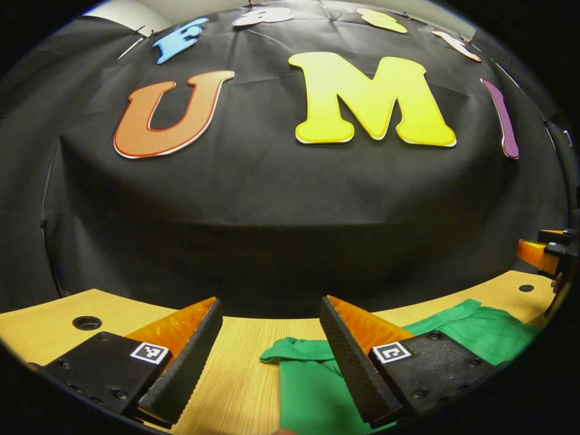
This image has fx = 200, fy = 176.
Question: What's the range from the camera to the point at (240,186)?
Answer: 30.6 cm

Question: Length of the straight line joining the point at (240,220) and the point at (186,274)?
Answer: 16.5 cm

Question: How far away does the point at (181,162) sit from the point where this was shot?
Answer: 29.7 cm

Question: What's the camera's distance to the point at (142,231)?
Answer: 30.7 cm

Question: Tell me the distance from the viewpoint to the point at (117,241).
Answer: 30.1 cm

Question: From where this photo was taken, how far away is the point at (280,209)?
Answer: 31.0 cm

